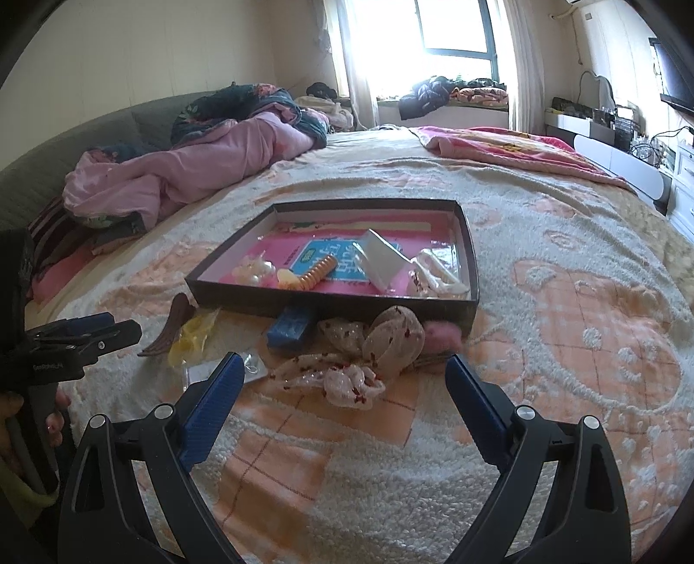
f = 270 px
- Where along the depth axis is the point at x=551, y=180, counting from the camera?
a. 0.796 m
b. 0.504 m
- b.
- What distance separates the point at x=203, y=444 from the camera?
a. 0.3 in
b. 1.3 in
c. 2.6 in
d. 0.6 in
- c.
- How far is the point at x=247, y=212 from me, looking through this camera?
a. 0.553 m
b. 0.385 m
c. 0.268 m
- a.
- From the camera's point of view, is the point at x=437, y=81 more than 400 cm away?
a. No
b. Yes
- a.
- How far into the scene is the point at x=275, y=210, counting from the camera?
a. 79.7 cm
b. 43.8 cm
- b.
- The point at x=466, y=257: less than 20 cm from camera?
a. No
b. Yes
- a.
